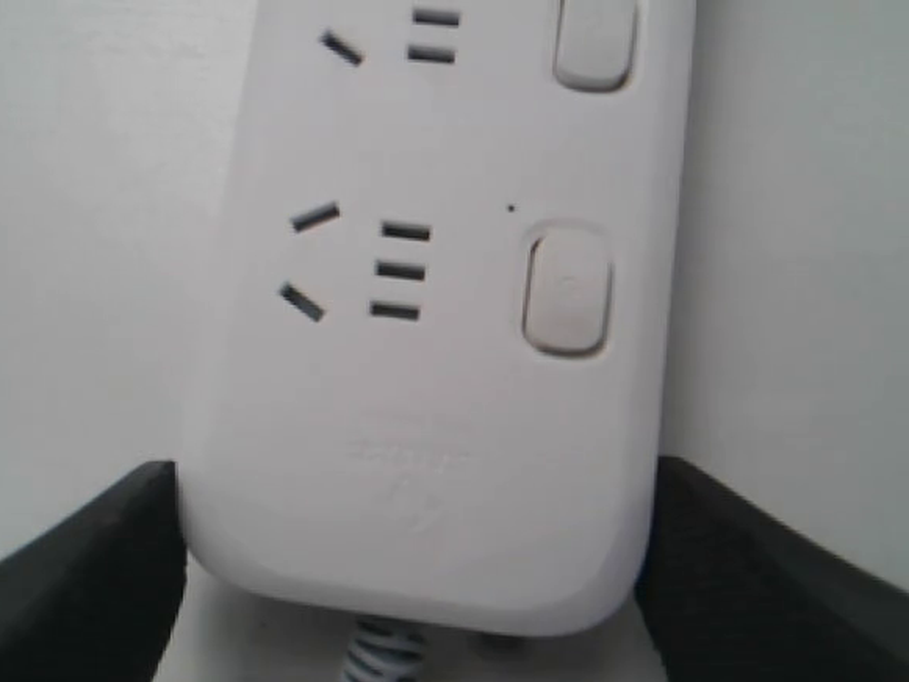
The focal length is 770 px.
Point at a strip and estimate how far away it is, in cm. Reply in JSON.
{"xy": [426, 391], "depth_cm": 10.6}
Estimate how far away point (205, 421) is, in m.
0.106
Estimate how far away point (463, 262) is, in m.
0.109
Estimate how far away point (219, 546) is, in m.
0.106
